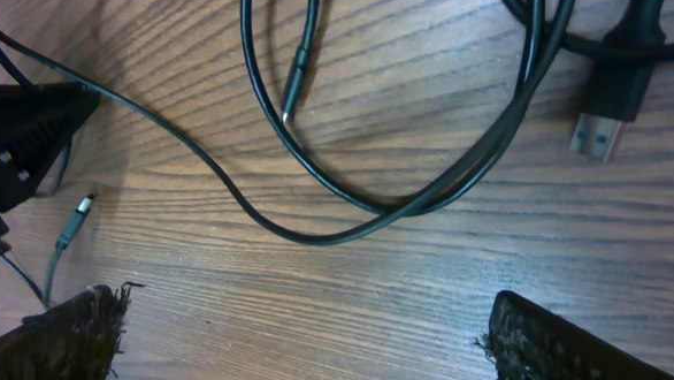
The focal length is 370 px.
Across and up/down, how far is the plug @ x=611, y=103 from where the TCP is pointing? Right 3.7 inches, up 1.7 inches
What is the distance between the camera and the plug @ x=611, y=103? 4.6 inches
